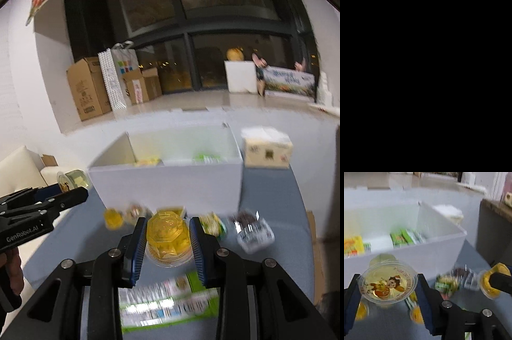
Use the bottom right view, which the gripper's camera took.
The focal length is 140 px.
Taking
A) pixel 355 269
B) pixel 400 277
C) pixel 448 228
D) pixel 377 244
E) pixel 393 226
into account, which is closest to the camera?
pixel 400 277

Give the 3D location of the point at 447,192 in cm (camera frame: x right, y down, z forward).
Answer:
(10.1, -28.4, 59.8)

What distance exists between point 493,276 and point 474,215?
68.9 cm

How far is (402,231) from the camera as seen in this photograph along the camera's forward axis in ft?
1.379

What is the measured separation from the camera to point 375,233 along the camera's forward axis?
1.317ft

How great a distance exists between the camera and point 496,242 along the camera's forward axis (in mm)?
1101

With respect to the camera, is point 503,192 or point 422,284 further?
point 503,192

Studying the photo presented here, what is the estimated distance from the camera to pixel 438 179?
2.597ft

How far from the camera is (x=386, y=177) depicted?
0.641 metres

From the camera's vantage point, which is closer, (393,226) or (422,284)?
(422,284)

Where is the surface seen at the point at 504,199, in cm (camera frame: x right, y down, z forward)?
(50.9, -32.0, 74.7)

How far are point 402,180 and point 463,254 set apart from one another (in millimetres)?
442

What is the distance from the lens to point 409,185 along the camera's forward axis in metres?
0.547

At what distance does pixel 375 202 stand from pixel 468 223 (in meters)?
0.540

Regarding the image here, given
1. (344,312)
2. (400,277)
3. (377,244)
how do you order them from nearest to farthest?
1. (344,312)
2. (400,277)
3. (377,244)

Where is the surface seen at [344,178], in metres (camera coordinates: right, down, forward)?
(-0.394, -0.382, 0.526)

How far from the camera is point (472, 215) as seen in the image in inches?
30.24

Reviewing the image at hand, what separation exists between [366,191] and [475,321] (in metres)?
0.516

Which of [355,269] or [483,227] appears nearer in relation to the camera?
[355,269]

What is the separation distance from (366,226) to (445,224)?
8.75 inches

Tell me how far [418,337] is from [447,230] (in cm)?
25.4

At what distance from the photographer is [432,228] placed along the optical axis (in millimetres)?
410

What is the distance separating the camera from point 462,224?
0.776 m
